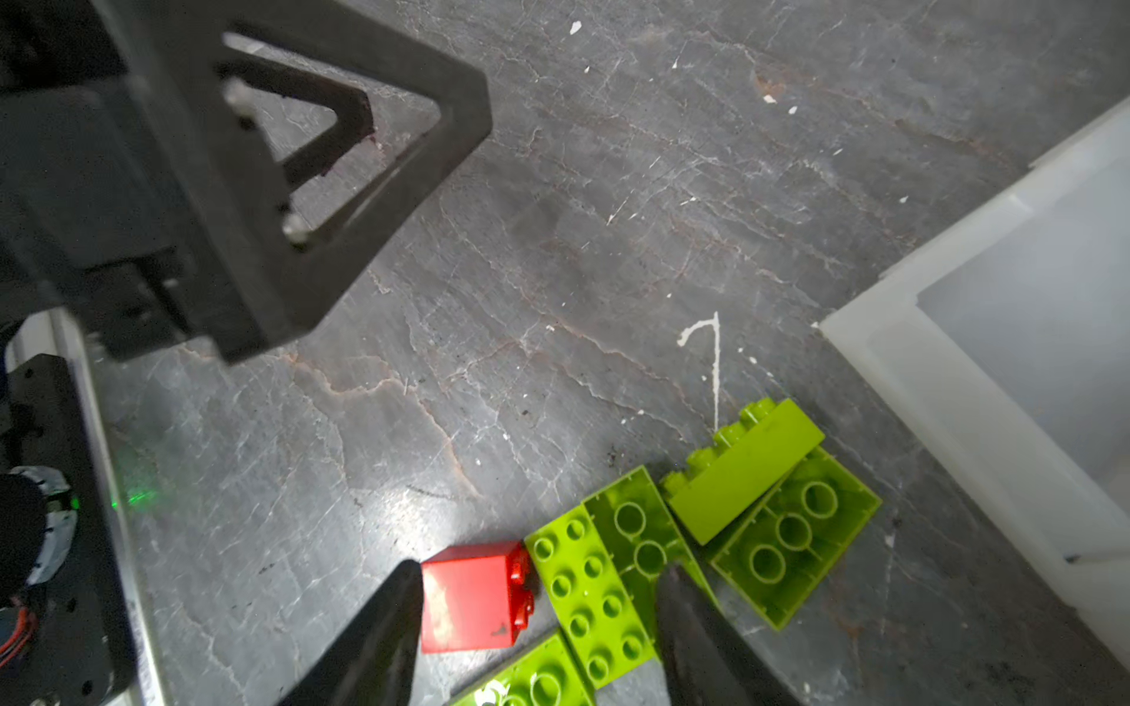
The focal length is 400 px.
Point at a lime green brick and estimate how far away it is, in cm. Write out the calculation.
Position in the image: (574, 565)
Edges: (556, 612), (621, 581)
Apparent span = sqrt((621 - 556)**2 + (612 - 581)**2) = 72 px
Actual span ~ 3.2 cm
Distance = focal length * actual span / apparent span = 400 * 3.2 / 72 = 17.8 cm
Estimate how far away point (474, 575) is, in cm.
16.4
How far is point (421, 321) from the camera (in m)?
0.228
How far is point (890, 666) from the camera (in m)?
0.162
